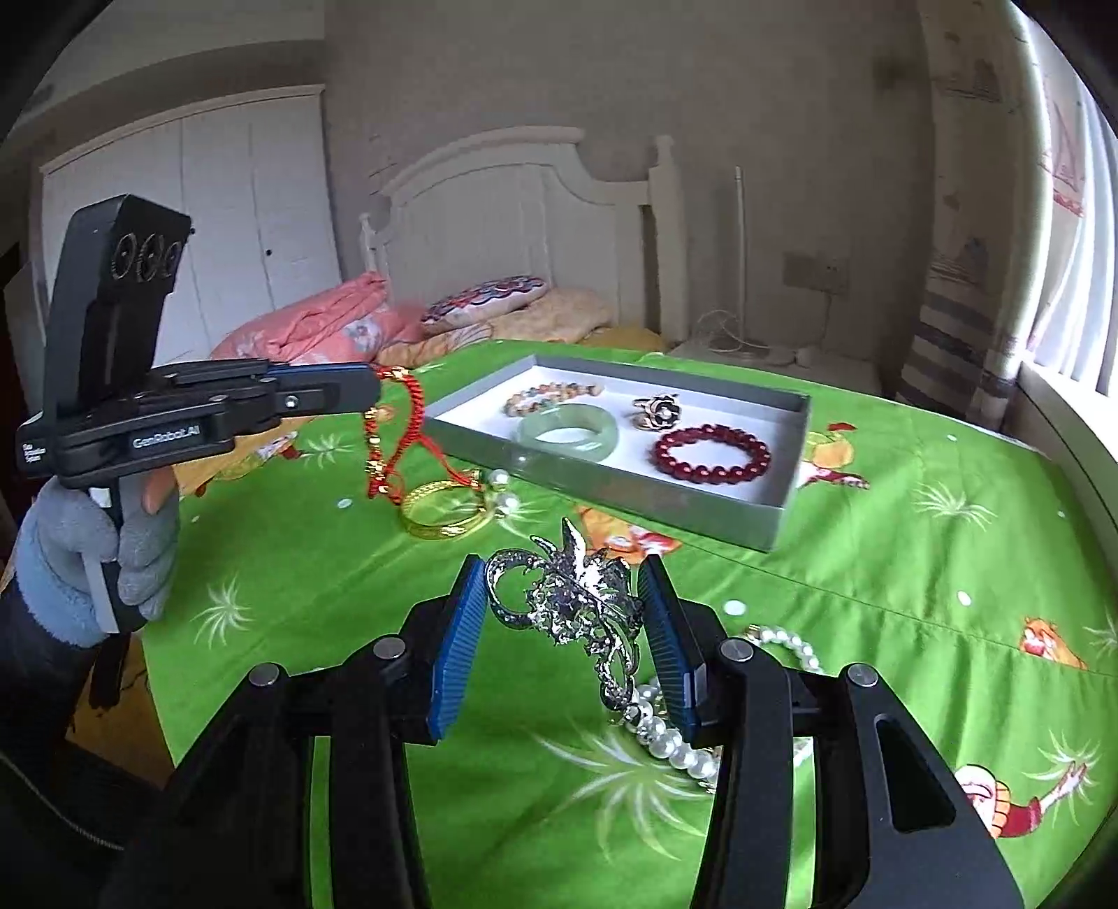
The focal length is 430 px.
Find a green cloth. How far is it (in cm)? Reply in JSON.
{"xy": [922, 575], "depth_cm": 17.4}
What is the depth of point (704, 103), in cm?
77.6
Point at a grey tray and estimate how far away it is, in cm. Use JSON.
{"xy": [739, 522], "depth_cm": 21.7}
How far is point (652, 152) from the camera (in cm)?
92.9
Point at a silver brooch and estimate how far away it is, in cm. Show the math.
Pixel: (580, 598)
Edges: (552, 638), (617, 559)
Span in pixels = sqrt((617 - 552)^2 + (638 - 559)^2) = 102 px
Real span: about 2.9 cm
Distance = focal length * real span / span in pixels = 430 * 2.9 / 102 = 12.2 cm
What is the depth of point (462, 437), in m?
0.321
